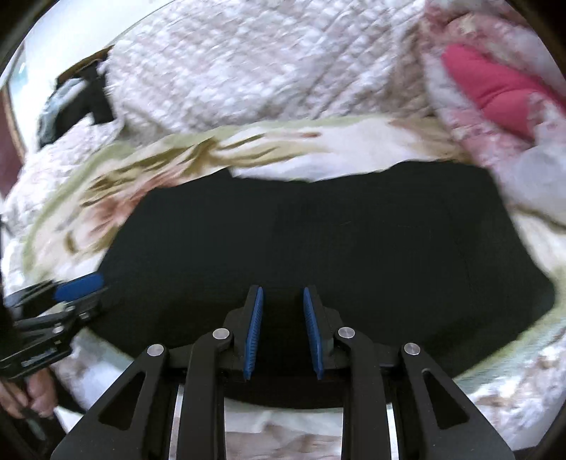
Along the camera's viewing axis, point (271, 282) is 14.0 cm out.
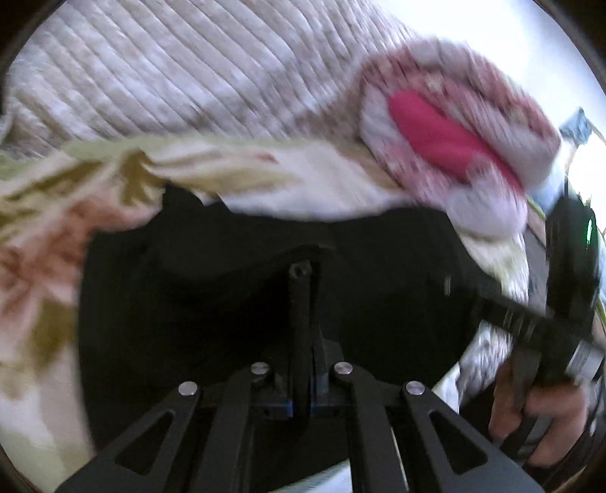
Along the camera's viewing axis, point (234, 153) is 30.9 cm out.
